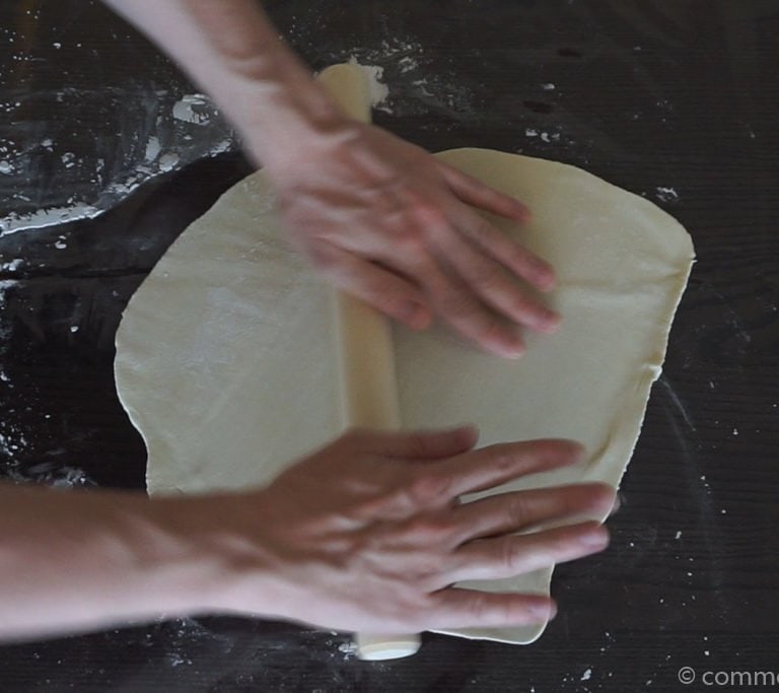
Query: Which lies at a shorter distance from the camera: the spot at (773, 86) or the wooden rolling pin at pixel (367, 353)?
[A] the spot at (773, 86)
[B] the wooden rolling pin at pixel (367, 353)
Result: B
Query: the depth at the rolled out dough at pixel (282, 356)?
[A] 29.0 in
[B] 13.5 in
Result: A
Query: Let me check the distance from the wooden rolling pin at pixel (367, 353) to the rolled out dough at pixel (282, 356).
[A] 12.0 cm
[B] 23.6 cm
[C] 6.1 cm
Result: C
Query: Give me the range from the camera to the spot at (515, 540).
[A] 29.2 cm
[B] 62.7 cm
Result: B
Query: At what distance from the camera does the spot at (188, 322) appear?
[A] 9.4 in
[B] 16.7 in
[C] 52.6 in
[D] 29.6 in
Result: D
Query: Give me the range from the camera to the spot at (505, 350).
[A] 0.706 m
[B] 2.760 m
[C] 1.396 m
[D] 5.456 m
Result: A
